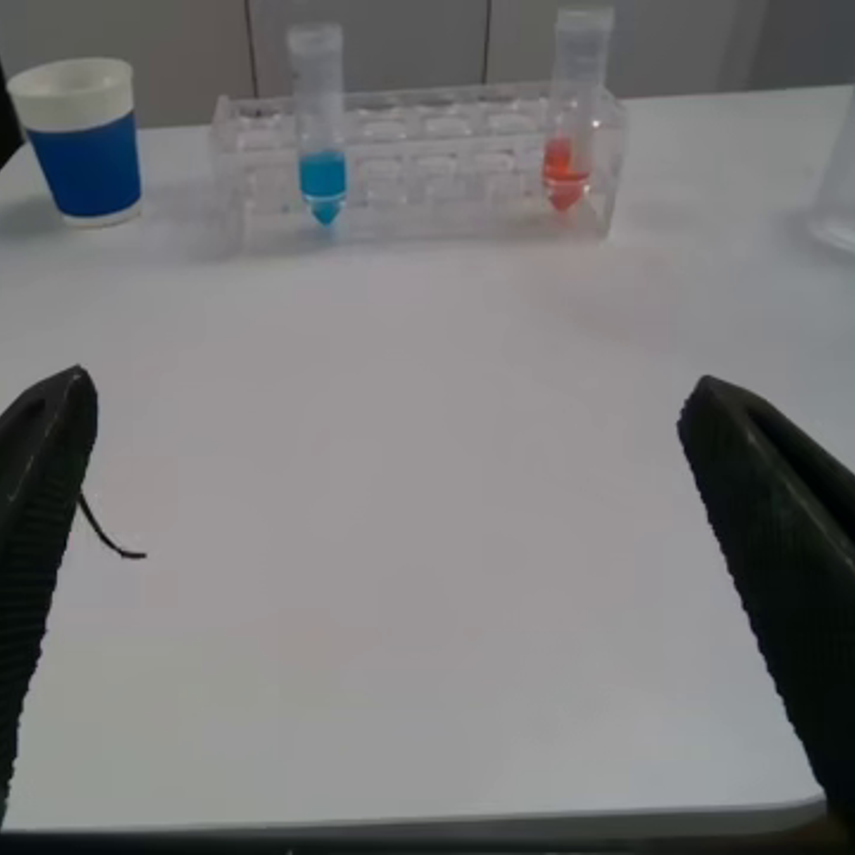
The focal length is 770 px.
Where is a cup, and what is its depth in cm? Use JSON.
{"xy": [74, 93], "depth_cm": 45.4}
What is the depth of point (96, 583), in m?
0.29
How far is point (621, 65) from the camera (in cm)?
114.1
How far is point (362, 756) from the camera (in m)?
0.23
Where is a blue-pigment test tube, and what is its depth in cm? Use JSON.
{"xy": [317, 39], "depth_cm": 41.6}
